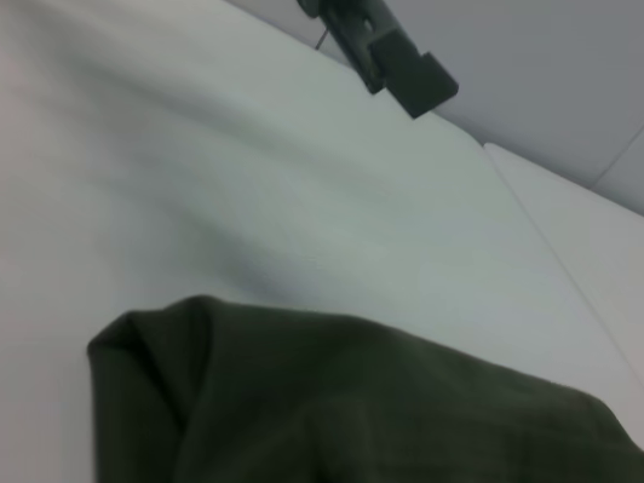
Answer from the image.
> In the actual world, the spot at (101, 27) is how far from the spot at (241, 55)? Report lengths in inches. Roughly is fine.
6
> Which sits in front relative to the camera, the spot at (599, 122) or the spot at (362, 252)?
spot at (362, 252)
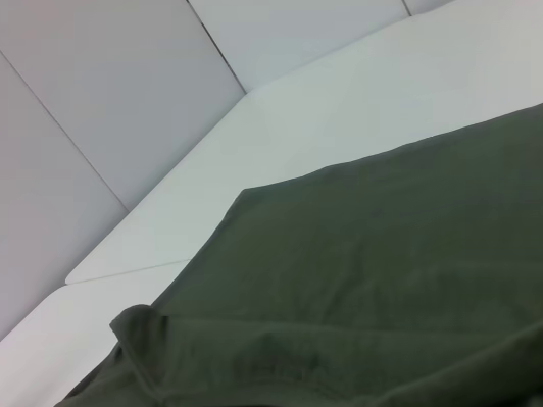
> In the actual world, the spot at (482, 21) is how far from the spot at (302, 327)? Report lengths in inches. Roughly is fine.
22
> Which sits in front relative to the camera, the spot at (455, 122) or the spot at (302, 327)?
spot at (302, 327)
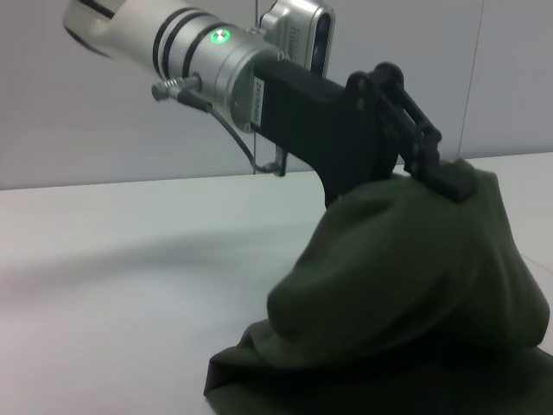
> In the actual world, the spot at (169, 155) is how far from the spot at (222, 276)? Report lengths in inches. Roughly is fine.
13
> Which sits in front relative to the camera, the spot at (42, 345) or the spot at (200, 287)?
spot at (42, 345)
